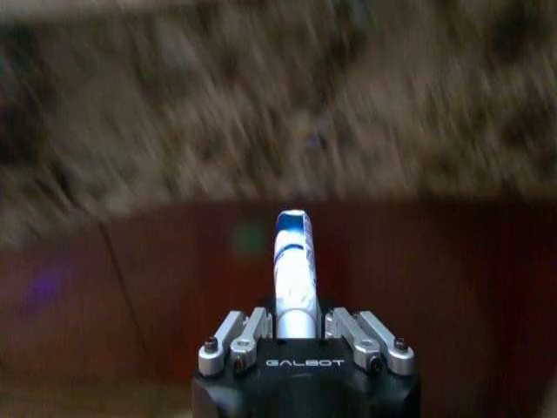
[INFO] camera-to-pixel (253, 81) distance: 12 in
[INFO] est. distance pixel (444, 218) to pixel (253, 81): 10 in
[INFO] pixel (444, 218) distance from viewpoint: 14 in
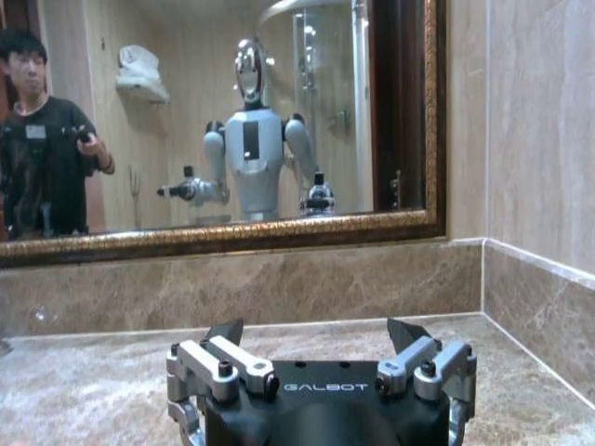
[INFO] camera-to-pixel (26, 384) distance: 22 in
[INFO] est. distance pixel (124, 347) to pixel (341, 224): 20 in
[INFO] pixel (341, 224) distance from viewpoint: 25 in
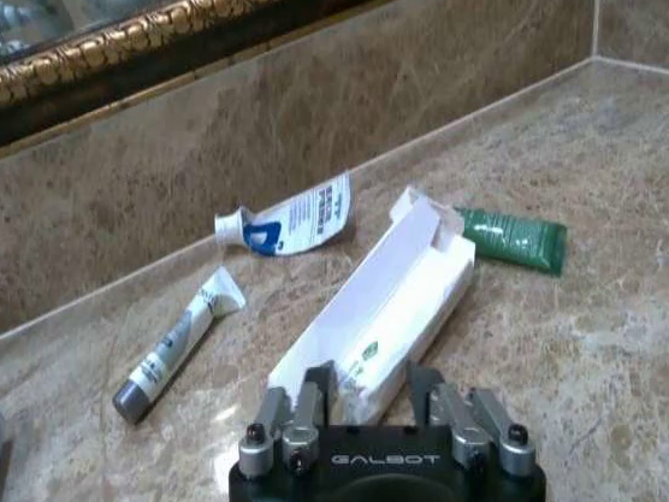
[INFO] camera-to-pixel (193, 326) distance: 12 in
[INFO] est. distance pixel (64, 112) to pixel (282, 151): 8 in
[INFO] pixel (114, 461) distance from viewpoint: 10 in
